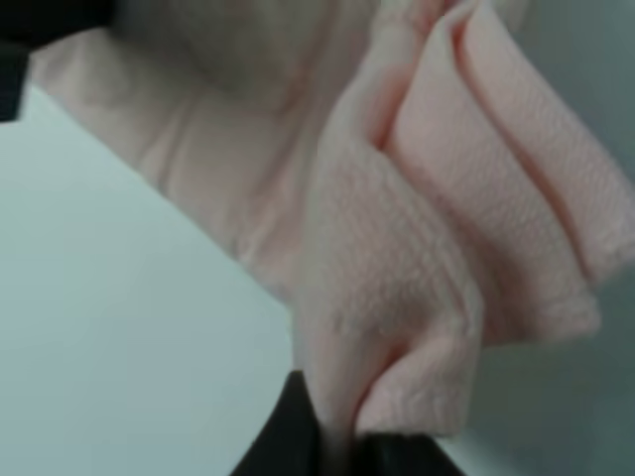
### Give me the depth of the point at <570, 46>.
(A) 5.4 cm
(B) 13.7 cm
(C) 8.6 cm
B

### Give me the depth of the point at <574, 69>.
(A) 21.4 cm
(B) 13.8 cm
B

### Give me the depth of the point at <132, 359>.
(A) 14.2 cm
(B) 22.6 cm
B

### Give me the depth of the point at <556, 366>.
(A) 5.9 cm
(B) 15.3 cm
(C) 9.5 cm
B

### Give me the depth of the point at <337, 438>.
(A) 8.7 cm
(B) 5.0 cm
A

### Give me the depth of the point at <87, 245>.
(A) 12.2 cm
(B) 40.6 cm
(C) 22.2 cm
C

